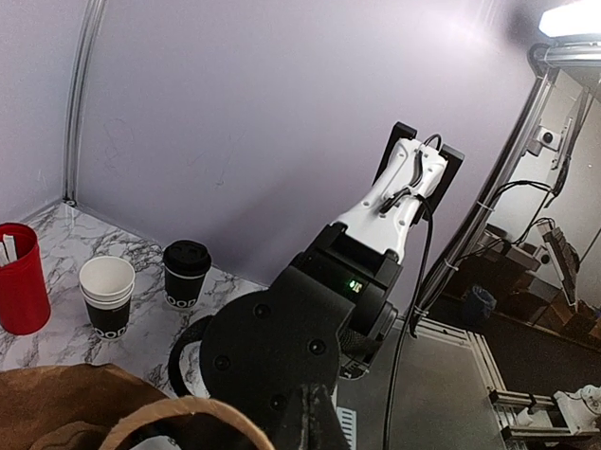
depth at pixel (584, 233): 201cm
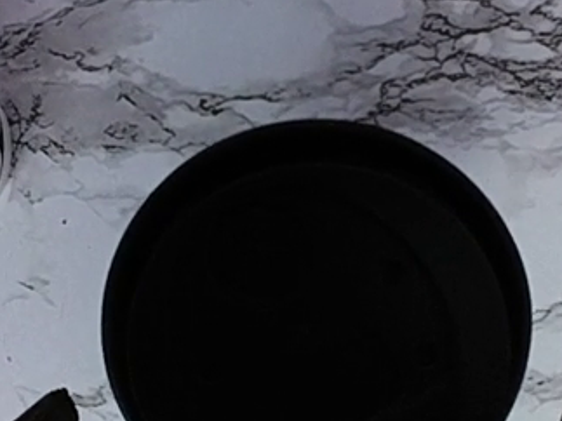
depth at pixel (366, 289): 11cm
